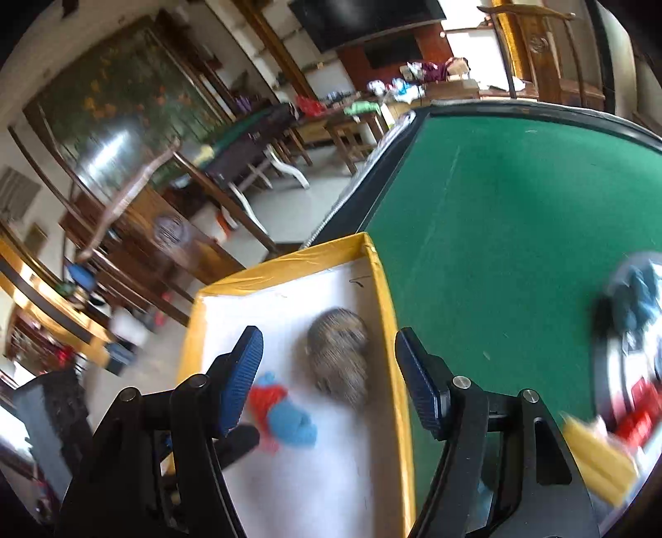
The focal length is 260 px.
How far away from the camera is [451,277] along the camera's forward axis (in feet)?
0.78

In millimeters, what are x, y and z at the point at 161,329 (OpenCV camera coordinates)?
(-1561, 545, 2006)

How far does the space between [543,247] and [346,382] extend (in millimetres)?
240

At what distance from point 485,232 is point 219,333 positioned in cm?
33.5

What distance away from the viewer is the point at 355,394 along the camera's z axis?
0.18m

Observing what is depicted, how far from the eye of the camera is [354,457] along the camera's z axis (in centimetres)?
16.5

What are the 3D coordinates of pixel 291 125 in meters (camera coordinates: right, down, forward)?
(-0.273, -1.128, 1.725)

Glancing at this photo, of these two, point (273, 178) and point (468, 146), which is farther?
point (273, 178)

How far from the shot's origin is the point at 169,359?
1.67 metres

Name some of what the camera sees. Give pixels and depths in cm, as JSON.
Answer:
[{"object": "green table", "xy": [517, 215], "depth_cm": 23.3}]

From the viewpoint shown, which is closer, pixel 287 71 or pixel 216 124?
pixel 287 71

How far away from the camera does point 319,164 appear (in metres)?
2.33

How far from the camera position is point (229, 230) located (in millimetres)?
2269

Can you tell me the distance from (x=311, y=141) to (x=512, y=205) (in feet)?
8.60

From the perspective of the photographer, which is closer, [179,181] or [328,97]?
[179,181]

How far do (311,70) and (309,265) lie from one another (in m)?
2.93

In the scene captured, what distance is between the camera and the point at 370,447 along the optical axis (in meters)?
0.17

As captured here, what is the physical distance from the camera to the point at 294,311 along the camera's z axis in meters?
0.28
